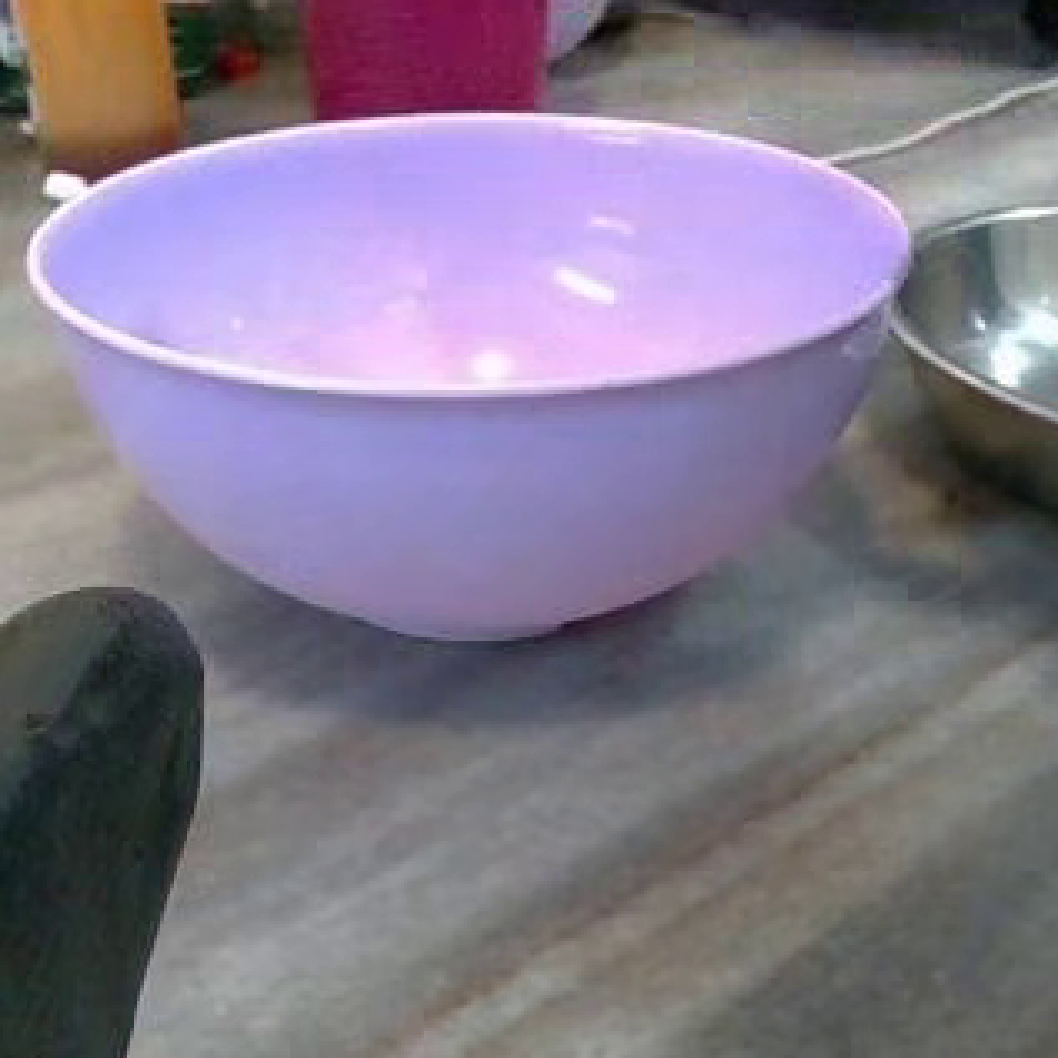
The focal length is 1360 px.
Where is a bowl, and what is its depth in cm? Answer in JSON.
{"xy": [515, 442], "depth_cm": 17.2}
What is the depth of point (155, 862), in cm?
9.1
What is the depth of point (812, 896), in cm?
18.1
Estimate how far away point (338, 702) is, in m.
0.21
